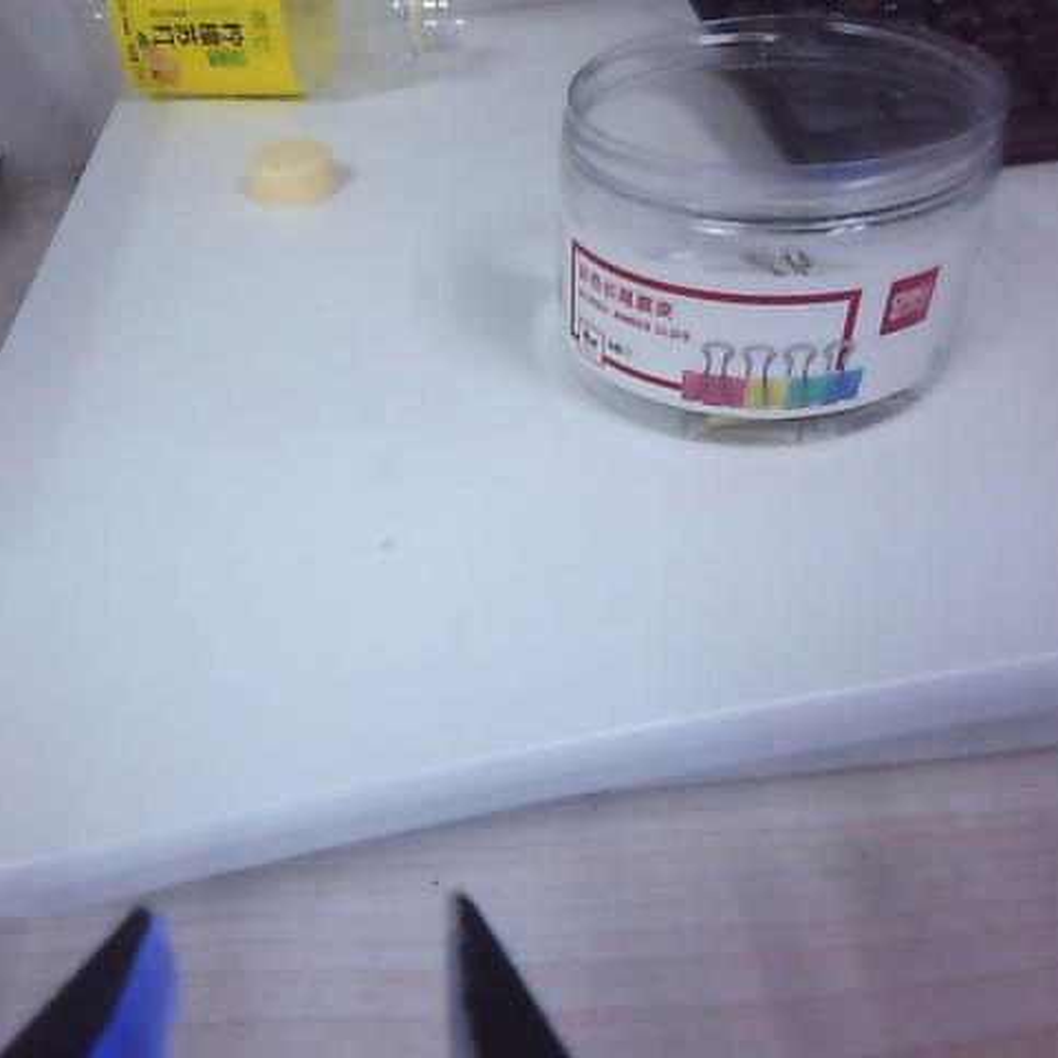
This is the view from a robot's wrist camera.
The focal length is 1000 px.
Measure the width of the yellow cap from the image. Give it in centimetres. 3.8
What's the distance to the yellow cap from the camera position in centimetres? 37.1
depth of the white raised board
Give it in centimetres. 22.8
